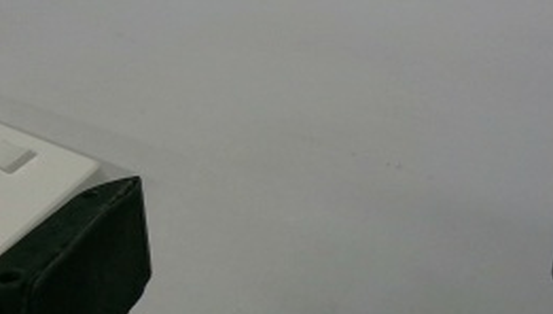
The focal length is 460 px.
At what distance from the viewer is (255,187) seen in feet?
0.69

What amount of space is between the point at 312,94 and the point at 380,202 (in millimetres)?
89

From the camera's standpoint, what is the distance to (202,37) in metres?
0.33

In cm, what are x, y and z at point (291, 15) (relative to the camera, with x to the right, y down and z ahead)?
(1.1, -10.2, 33.5)

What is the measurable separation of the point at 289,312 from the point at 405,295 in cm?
4.1

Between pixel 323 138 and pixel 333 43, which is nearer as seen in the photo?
pixel 323 138

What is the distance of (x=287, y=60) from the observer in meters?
0.29

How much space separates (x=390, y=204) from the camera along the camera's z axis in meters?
0.19

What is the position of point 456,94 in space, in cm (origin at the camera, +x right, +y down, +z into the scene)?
(9.4, -3.3, 23.5)

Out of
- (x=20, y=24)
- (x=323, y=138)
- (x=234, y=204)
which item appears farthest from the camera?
(x=20, y=24)

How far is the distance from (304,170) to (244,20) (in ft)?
0.56

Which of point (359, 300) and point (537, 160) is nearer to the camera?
point (359, 300)

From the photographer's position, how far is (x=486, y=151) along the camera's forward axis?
0.660 feet

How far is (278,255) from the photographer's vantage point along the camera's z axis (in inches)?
7.08

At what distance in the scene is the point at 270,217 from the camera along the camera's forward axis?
0.20 meters

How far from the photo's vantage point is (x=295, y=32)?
31.4 centimetres

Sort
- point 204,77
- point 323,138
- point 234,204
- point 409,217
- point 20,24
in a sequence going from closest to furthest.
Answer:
point 409,217
point 234,204
point 323,138
point 204,77
point 20,24

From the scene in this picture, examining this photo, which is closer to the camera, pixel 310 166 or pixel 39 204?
pixel 39 204

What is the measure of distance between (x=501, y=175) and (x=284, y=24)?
0.631 ft

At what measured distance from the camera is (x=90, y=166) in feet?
0.67

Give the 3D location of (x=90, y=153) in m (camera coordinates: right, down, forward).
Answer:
(-0.098, -0.002, 0.251)
